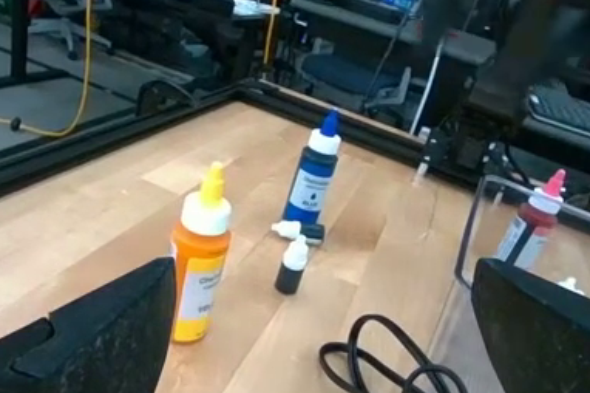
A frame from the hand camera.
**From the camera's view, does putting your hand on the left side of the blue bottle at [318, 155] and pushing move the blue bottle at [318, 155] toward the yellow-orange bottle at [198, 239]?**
no

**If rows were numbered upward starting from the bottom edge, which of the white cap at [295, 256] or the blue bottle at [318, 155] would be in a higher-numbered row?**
the blue bottle

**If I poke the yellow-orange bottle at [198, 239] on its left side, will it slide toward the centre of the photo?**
yes

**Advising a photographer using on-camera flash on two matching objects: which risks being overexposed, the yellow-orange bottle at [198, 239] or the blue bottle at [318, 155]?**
the yellow-orange bottle

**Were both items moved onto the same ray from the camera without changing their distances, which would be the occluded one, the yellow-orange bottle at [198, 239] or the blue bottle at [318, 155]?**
the blue bottle

